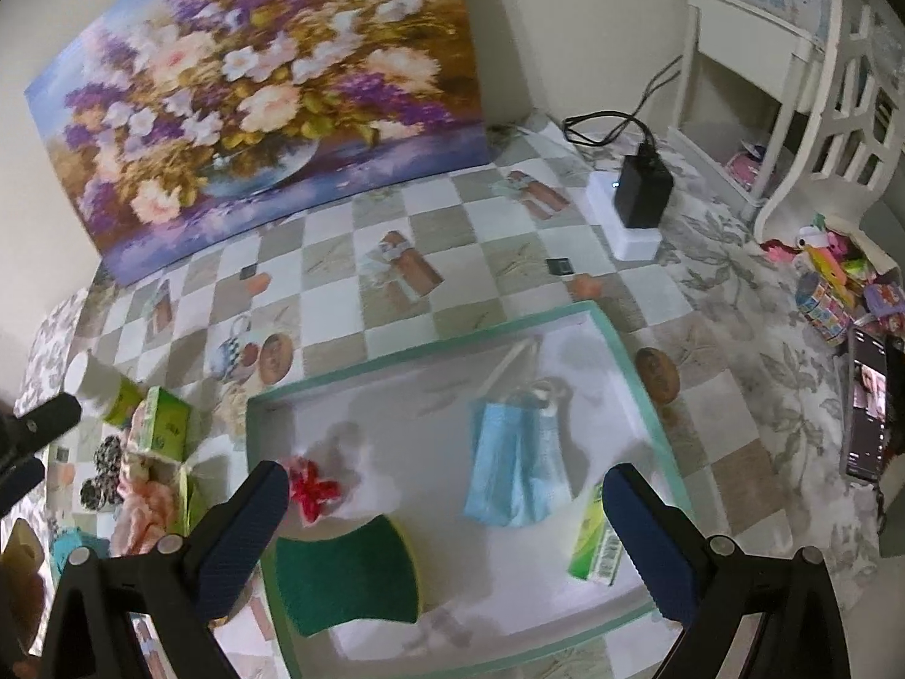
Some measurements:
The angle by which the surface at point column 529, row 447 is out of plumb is 55 deg.
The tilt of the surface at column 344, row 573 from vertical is 88 deg.
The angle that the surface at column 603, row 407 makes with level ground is 1 deg.
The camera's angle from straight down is 31 deg.
